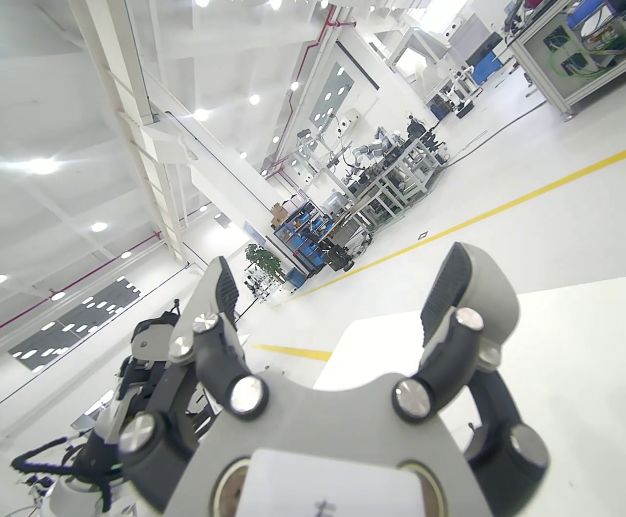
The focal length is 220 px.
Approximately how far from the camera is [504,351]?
35.5 cm

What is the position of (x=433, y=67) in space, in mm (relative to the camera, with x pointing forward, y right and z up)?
(8104, 3766, 6472)

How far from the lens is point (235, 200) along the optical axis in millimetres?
6043

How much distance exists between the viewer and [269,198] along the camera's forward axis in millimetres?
6490

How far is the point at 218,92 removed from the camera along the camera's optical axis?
7345 millimetres

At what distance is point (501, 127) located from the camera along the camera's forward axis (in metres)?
3.592

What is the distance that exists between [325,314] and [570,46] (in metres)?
3.775

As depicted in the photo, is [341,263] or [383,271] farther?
[341,263]

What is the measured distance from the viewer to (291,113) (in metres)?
9.896

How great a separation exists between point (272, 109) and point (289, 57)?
1.972 meters

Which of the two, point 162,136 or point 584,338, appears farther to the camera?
point 162,136

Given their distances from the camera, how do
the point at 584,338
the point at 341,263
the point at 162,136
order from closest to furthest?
the point at 584,338 < the point at 341,263 < the point at 162,136

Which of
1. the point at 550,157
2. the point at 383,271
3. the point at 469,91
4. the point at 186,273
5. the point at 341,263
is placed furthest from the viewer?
the point at 186,273

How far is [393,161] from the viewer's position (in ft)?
13.266

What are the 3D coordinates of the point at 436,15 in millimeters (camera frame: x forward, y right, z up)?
(7592, 3649, 7892)

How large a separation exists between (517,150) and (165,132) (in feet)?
23.786

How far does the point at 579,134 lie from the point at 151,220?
37.962ft

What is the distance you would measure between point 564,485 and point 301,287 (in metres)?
5.928

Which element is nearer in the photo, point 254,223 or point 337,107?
point 254,223

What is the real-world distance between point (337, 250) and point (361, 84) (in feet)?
26.084

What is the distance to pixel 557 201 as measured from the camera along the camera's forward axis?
1489mm

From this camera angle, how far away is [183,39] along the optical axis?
5.697 meters

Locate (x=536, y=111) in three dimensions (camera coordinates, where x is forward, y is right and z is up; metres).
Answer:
(2.979, 2.796, 1.777)
